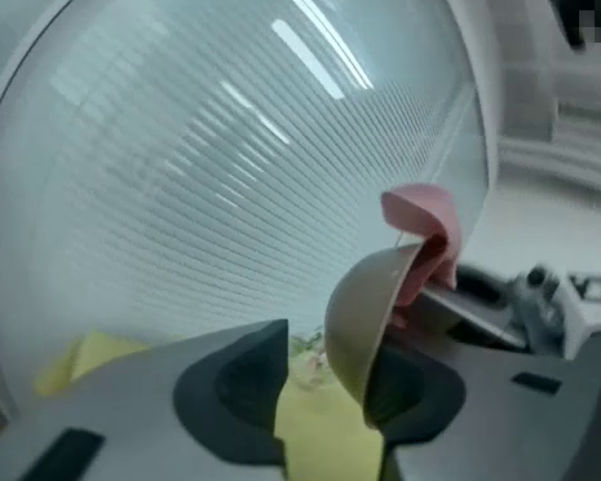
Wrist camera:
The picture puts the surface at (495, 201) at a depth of 119 cm.
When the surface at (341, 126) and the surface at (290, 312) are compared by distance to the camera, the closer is the surface at (341, 126).
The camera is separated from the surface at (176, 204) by 32 cm.
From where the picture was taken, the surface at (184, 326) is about 41 cm away.
